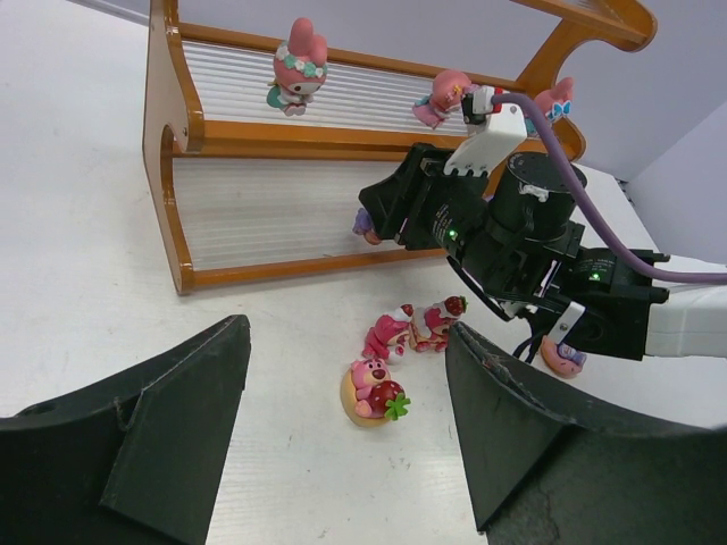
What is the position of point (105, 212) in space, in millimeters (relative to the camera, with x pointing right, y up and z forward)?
(-247, 63, 428)

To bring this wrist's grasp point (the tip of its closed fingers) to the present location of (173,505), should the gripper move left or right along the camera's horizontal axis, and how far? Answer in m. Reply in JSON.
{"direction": "left", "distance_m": 0.034}

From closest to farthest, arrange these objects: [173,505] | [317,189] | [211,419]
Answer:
1. [173,505]
2. [211,419]
3. [317,189]

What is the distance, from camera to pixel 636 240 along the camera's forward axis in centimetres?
85.9

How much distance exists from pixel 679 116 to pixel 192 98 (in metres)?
0.967

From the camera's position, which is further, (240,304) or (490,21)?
(490,21)

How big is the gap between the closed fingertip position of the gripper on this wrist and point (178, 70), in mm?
265

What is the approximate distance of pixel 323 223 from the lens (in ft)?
1.768

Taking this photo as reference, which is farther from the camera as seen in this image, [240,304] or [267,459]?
[240,304]

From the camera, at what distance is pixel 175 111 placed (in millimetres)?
328

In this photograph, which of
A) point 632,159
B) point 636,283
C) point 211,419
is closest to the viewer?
point 211,419

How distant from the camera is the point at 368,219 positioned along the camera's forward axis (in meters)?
0.503

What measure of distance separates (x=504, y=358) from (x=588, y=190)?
3.022 ft

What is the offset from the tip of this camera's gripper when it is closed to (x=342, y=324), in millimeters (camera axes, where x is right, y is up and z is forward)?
(-14, -32, 320)

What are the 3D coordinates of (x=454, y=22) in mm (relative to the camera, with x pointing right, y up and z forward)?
(145, 395, 684)

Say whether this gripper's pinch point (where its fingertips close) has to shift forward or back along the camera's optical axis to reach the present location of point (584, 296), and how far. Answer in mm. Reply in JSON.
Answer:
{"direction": "forward", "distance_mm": 166}

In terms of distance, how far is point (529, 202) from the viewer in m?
0.304

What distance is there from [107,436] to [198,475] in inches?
1.71

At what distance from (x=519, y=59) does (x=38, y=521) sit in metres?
0.856

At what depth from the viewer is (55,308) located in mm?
363

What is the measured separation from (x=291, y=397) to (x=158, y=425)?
32.9 centimetres

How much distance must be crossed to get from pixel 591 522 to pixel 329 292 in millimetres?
431

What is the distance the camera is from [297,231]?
515 mm

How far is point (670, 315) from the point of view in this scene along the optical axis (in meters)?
0.298

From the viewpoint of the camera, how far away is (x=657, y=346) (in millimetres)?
309

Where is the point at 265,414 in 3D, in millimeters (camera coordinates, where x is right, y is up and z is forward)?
(-83, -119, 385)

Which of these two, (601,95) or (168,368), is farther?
(601,95)
